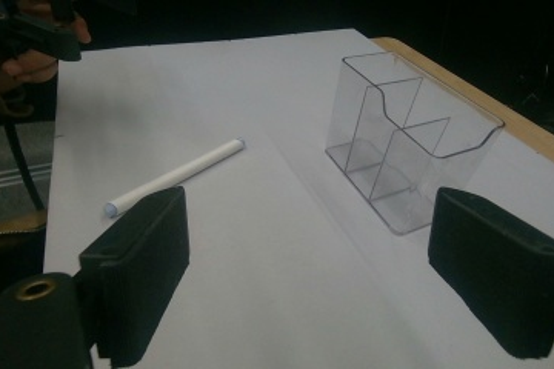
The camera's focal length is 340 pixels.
I need the width of the box at (413, 134).
13.0 cm.
What's the depth to the white pen at (210, 159)?
32.3 cm.
